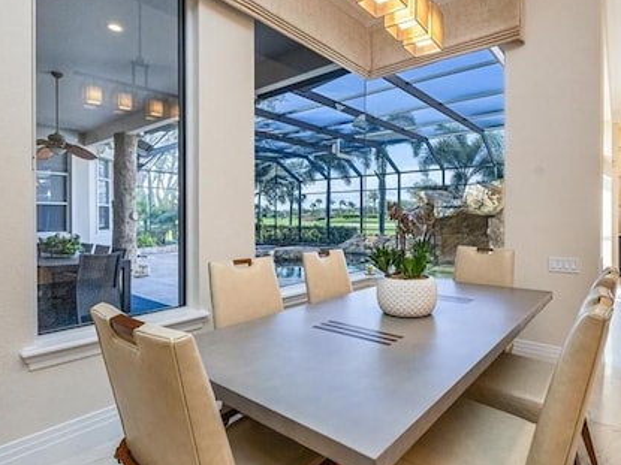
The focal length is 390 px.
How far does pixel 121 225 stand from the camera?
254cm

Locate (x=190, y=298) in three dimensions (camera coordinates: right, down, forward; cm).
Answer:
(-79, 44, 276)

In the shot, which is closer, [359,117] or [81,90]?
[81,90]

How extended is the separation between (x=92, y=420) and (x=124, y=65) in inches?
81.1

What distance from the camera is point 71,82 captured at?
7.46 feet

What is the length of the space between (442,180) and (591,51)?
203 centimetres

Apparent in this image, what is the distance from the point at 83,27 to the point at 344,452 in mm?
2614

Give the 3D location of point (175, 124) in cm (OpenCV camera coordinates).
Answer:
(-89, -73, 273)

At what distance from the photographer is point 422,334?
1.54m

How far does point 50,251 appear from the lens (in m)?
2.19

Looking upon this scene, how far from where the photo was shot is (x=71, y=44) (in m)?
2.29

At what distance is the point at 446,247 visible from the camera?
14.0ft

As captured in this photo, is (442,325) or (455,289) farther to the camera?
(455,289)

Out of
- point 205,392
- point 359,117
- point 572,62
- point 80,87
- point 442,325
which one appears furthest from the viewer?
point 359,117

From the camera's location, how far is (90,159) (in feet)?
7.79

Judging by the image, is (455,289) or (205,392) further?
(455,289)

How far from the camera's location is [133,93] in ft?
8.44

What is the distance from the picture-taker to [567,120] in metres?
2.84

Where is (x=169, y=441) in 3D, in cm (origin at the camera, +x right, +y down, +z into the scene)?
(-30, 46, 91)

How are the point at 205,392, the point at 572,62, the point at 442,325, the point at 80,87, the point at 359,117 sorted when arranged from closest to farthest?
the point at 205,392 < the point at 442,325 < the point at 80,87 < the point at 572,62 < the point at 359,117

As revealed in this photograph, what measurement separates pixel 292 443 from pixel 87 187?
6.02 ft

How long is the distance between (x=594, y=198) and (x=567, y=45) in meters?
1.20

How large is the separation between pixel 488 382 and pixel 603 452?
0.83m
